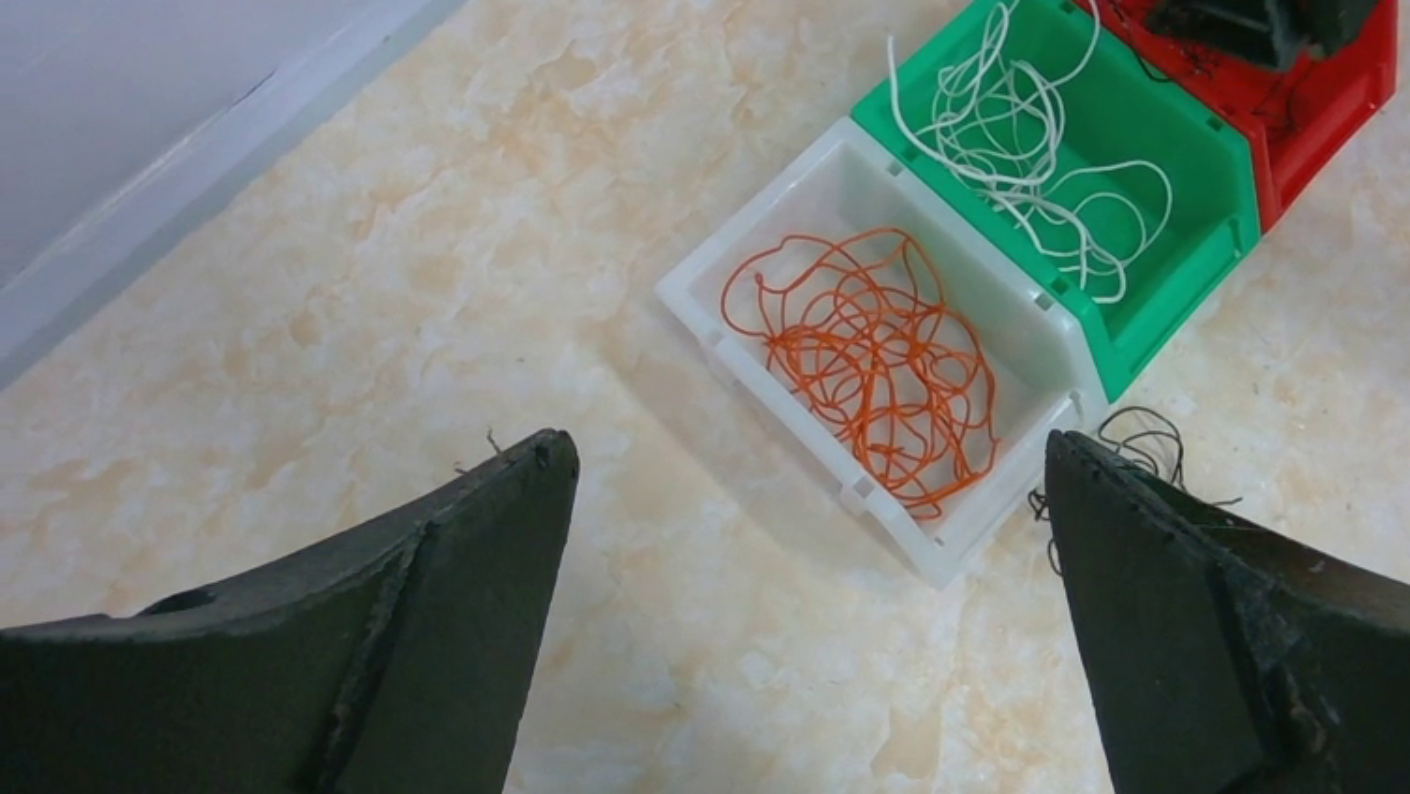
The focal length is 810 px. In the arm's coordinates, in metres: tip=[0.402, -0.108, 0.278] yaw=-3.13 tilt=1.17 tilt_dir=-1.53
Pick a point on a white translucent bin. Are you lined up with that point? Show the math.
White translucent bin: pixel (768, 218)
Spot straight below the gripper: (843, 542)
Error right in the image ≈ -0.029 m
Error up in the image ≈ 0.138 m
Image right, in the arm's axes = (cos(yaw), sin(yaw)) = (cos(-3.13), sin(-3.13)) = (-1.000, -0.012)
Image up, in the arm's axes = (-sin(yaw), cos(yaw)) = (0.012, -1.000)
Move = error right * image right + error up * image up = -0.029 * (-1.000, -0.012) + 0.138 * (0.012, -1.000) = (0.031, -0.138) m
New position = tip + move = (0.402, -0.108) + (0.031, -0.138) = (0.433, -0.246) m
Distance to move = sqrt(0.031^2 + (-0.138)^2) = 0.141 m
Lined up (within 0.02 m)? 0.141 >= 0.02, so no
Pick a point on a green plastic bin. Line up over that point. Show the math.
Green plastic bin: pixel (1161, 321)
Spot straight below the gripper: (843, 542)
Error right in the image ≈ 0.156 m
Error up in the image ≈ 0.101 m
Image right, in the arm's axes = (cos(yaw), sin(yaw)) = (cos(-3.13), sin(-3.13)) = (-1.000, -0.012)
Image up, in the arm's axes = (-sin(yaw), cos(yaw)) = (0.012, -1.000)
Move = error right * image right + error up * image up = 0.156 * (-1.000, -0.012) + 0.101 * (0.012, -1.000) = (-0.155, -0.103) m
New position = tip + move = (0.402, -0.108) + (-0.155, -0.103) = (0.247, -0.211) m
Distance to move = sqrt((-0.155)^2 + (-0.103)^2) = 0.186 m
Lined up to begin with (within 0.02 m)? 0.186 >= 0.02, so no
